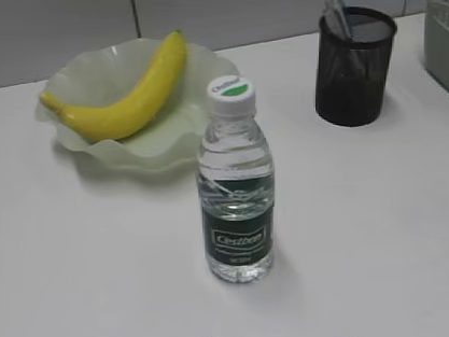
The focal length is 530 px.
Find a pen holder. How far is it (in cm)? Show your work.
Location: (353, 67)
Opposite edges: (317, 64), (388, 68)
Apparent span = √((388 - 317)² + (68 - 64)²) = 71 px
Real span ≈ 7.6 cm
Distance from the camera = focal length · real span / apparent span = 530 · 7.6 / 71 = 56.7 cm
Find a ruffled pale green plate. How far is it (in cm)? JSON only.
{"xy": [97, 78], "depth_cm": 60.1}
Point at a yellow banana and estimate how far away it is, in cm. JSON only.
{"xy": [121, 118], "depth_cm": 55.6}
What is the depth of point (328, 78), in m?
0.576
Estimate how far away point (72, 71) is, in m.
0.583
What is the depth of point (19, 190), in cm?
52.3
